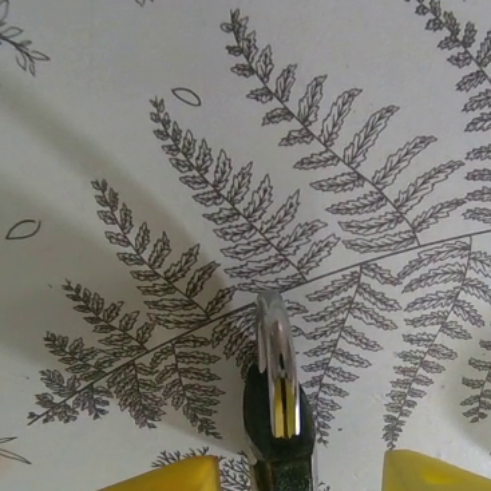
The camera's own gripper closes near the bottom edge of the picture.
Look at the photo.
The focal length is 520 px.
The separation between the fingertips and the dark-bodied padlock at 278,415 measures 0.5 inches.
